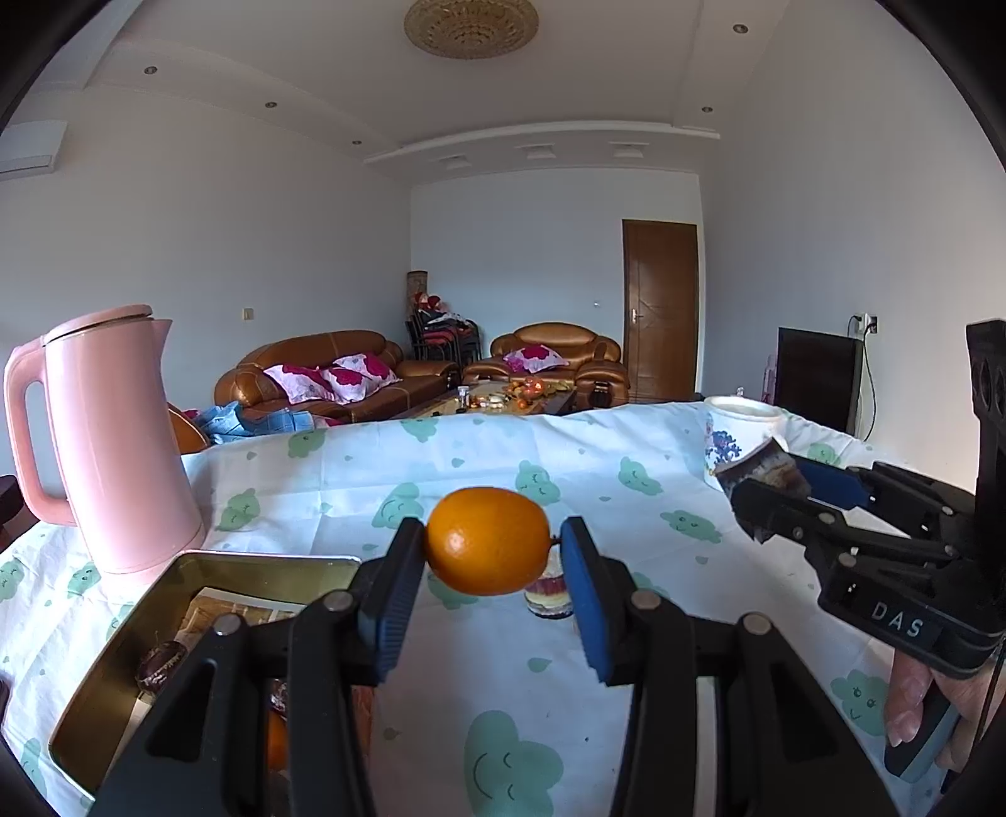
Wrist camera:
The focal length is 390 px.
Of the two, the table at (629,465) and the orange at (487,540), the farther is the table.
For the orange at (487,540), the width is 4cm.
